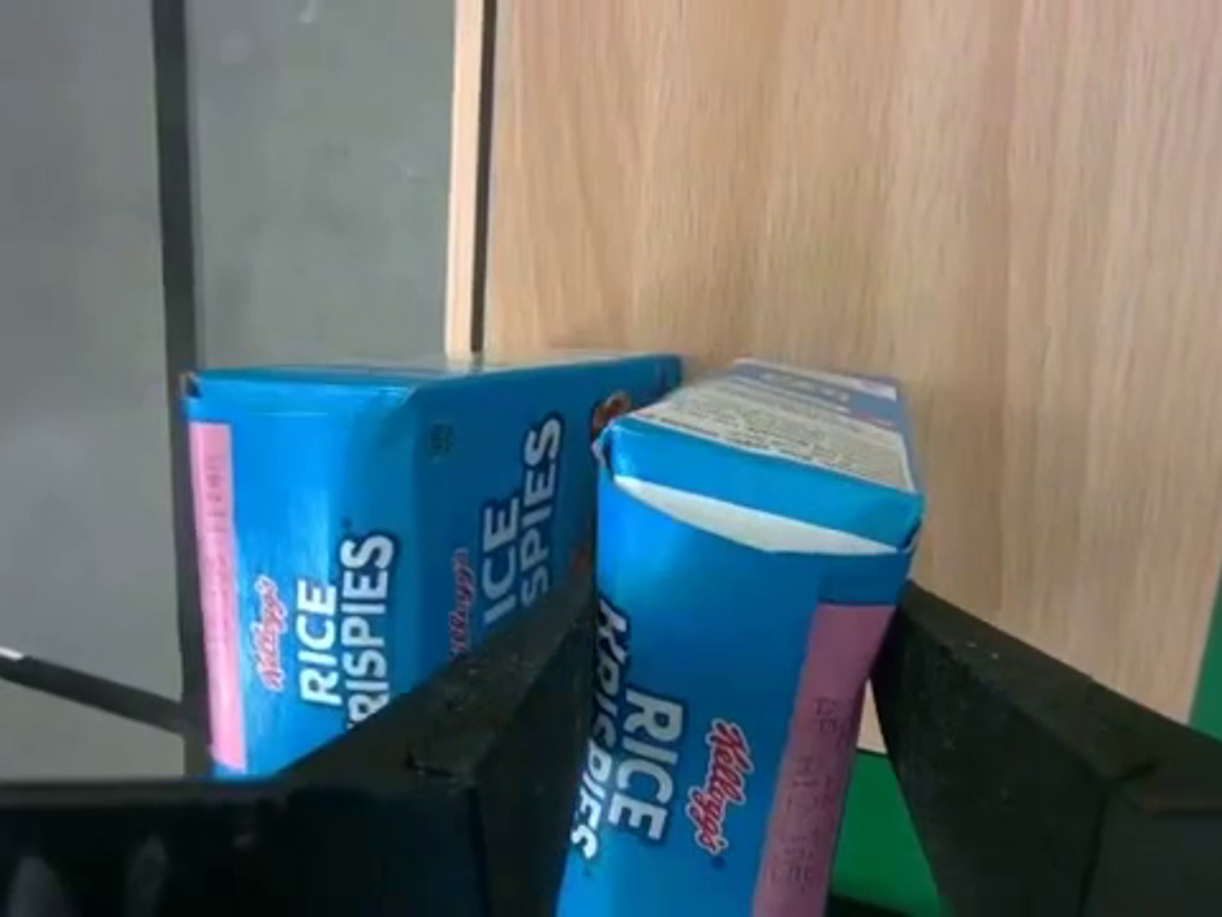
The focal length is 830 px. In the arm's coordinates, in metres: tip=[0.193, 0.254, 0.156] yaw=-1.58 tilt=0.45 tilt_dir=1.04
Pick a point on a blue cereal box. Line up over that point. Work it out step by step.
Blue cereal box: at (729, 640)
Spot straight below the gripper: (735, 610)
Offset right in the picture: about 0.005 m
Offset up in the picture: about 0.002 m
Picture right, in the arm's axes = (cos(yaw), sin(yaw)) = (cos(-1.58), sin(-1.58)) = (-0.009, -1.000)
Picture up, in the arm's axes = (-sin(yaw), cos(yaw)) = (1.000, -0.009)
Move = offset right * picture right + offset up * picture up = 0.005 * (-0.009, -1.000) + 0.002 * (1.000, -0.009) = (0.002, -0.005) m
New position = tip + move = (0.193, 0.254) + (0.002, -0.005) = (0.195, 0.249) m
Distance to move = sqrt(0.002^2 + (-0.005)^2) = 0.005 m
Lined up before moving (within 0.02 m)? 0.005 < 0.02, so yes
